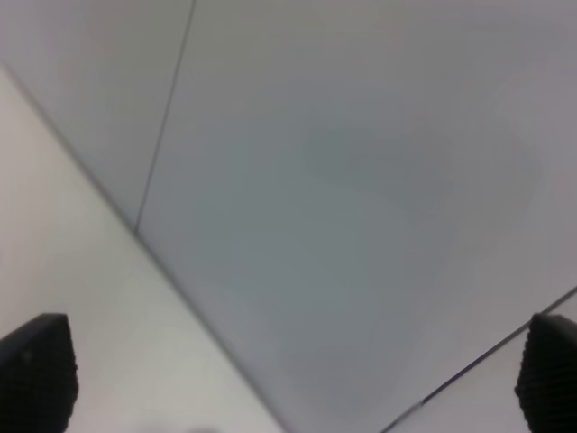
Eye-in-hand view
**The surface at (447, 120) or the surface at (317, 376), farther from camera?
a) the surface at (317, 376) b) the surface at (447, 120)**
a

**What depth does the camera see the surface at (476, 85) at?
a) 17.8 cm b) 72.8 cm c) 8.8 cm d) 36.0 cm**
d

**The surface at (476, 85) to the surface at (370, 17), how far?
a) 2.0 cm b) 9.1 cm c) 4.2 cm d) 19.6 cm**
b

